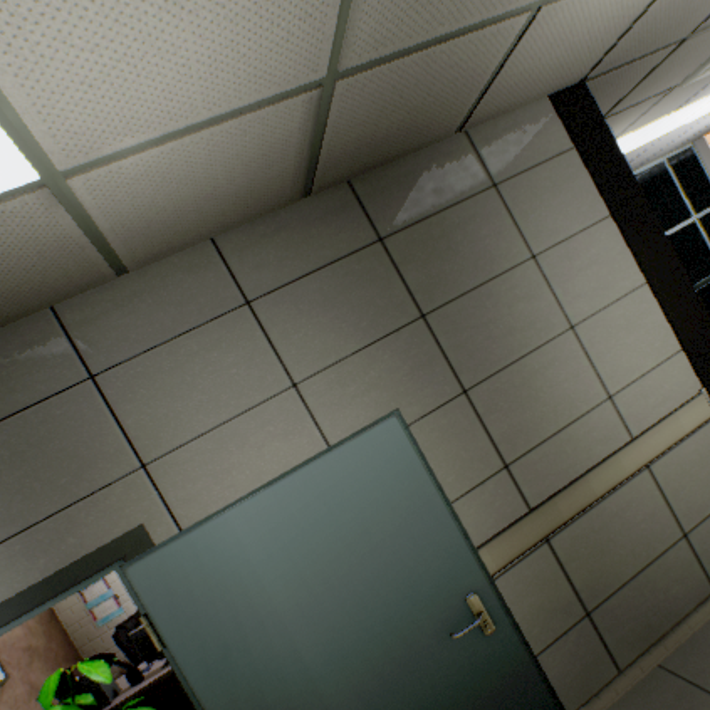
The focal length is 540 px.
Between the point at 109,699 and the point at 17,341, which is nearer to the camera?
the point at 17,341

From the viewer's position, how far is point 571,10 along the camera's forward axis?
2477 millimetres

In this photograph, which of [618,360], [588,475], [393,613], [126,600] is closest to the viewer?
[393,613]

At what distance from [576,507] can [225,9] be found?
110 inches

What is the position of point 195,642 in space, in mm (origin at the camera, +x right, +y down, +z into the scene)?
(-721, 1317, 2442)

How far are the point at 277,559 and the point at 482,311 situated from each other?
175cm

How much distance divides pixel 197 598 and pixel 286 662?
51cm

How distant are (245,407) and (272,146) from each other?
123 cm

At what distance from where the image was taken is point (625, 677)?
9.36 ft

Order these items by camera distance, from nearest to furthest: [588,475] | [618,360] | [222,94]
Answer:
[222,94] < [588,475] < [618,360]

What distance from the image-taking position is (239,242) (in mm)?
2906

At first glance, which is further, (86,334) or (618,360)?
(618,360)

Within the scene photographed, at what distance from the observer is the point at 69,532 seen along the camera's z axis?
253 centimetres

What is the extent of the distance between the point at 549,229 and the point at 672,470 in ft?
5.51

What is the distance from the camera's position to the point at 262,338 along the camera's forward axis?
2.84 meters

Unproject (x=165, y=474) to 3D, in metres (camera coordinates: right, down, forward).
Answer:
(-0.91, 0.58, 2.65)

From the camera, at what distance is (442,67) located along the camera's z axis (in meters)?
2.38

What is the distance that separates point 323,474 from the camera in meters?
2.60

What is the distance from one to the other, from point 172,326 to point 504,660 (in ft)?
7.76

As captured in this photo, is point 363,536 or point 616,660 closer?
point 363,536

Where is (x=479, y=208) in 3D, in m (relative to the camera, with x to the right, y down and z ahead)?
(0.75, -0.86, 3.20)

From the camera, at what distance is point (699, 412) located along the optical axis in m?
3.20

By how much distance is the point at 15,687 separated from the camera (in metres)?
5.31
